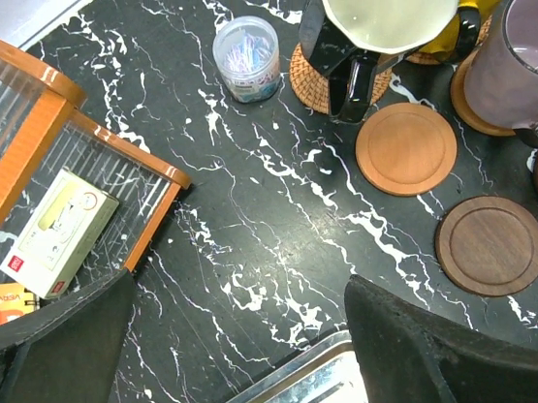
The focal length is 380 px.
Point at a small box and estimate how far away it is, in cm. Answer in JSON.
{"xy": [75, 211], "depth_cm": 34.8}
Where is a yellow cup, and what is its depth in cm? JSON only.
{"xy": [456, 42], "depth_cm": 28.4}
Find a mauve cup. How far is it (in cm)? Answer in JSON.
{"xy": [512, 77], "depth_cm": 27.9}
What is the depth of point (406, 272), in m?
0.343
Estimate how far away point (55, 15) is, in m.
0.437
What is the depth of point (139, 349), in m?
0.367
